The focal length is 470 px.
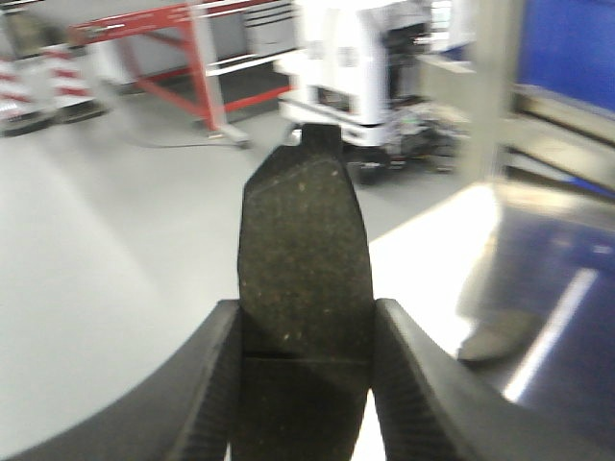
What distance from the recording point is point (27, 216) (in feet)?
7.831

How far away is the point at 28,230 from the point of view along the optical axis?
227.8 centimetres

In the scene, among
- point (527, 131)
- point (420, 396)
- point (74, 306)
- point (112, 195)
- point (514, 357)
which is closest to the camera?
point (420, 396)

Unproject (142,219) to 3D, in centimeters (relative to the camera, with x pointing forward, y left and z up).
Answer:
(228.1, 78.4, -1.7)

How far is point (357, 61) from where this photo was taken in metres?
2.084

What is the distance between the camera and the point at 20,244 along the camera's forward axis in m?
2.168

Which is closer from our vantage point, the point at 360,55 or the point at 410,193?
the point at 360,55

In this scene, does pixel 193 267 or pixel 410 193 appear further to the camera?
pixel 410 193

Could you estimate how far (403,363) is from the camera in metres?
0.091

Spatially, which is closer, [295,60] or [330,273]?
[330,273]

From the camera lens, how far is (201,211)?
2298 mm

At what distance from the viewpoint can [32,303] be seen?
1.812 m

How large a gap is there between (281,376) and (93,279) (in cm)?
199.7

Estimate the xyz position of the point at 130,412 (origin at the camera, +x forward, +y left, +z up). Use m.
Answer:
(0.070, 0.026, -0.029)

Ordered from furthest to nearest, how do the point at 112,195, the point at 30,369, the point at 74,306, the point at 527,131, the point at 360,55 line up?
the point at 112,195
the point at 360,55
the point at 74,306
the point at 30,369
the point at 527,131

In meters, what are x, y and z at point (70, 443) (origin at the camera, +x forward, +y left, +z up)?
(0.063, 0.031, -0.030)

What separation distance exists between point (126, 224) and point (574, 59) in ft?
6.570

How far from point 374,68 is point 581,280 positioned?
173.7 centimetres

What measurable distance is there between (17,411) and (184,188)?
1.337 m

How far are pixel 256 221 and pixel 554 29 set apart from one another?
30.52 inches

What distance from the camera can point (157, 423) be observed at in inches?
2.66

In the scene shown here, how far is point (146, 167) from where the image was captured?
9.104 ft

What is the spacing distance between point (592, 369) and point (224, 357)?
41.9cm
